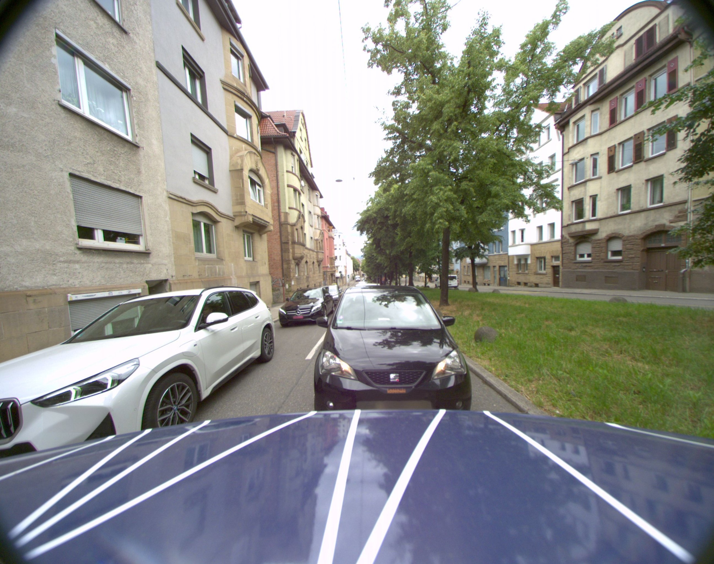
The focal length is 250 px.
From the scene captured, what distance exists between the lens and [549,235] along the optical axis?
81.3 ft

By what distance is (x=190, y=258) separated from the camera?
966 cm

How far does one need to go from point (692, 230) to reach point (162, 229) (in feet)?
45.0

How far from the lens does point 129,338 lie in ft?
12.9

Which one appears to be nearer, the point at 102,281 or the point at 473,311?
the point at 102,281

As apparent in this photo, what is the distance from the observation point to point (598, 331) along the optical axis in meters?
5.53

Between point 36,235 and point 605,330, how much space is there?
39.8ft

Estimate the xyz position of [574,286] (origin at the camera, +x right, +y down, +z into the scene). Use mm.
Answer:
(18875, 127, 21944)

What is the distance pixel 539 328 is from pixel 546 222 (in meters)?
25.1

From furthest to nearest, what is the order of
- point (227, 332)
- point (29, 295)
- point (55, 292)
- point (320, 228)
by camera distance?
point (320, 228) → point (55, 292) → point (29, 295) → point (227, 332)

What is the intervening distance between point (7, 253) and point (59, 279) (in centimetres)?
93

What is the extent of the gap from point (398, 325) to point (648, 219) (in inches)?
879

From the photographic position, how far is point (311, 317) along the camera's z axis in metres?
9.24

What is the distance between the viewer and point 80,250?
6051 millimetres

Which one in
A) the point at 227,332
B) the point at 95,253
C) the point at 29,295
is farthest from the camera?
the point at 95,253

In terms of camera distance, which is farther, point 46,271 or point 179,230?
point 179,230

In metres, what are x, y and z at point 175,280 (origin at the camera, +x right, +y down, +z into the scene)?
(-6.45, -0.14, 8.82)

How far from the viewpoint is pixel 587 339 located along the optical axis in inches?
198

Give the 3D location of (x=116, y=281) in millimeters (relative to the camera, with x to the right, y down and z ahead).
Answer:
(-6492, -89, 6738)

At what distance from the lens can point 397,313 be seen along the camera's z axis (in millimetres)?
4072

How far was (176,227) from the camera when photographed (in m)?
9.01

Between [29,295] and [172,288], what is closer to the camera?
[29,295]

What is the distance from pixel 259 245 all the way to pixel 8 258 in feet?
38.0
